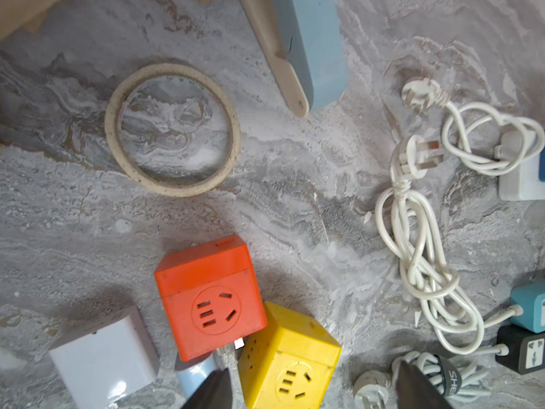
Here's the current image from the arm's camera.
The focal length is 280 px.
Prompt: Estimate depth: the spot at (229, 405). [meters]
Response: About 0.09 m

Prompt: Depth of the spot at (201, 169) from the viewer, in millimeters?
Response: About 240 mm

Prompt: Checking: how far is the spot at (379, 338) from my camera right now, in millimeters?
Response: About 283 mm

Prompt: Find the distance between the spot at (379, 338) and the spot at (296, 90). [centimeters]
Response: About 25 cm

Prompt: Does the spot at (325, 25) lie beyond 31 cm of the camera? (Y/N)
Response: N

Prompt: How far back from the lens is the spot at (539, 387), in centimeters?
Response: About 35 cm

